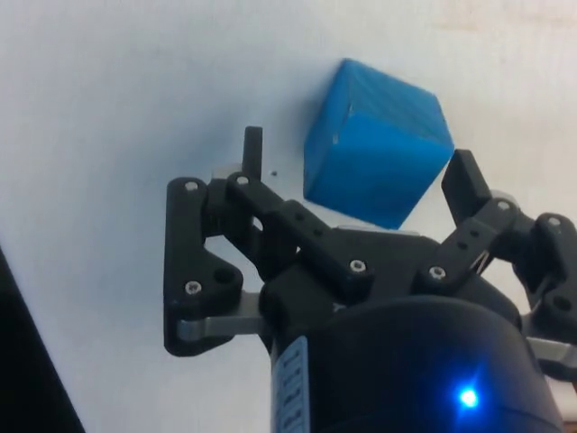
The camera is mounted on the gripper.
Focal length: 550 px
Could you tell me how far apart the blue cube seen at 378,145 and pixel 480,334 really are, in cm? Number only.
12.4

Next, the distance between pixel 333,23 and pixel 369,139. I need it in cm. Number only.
6.1

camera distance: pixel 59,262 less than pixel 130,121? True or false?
false

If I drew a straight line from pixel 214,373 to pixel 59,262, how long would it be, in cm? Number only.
14.4

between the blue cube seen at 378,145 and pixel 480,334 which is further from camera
blue cube seen at 378,145

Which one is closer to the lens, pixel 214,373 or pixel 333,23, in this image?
pixel 333,23

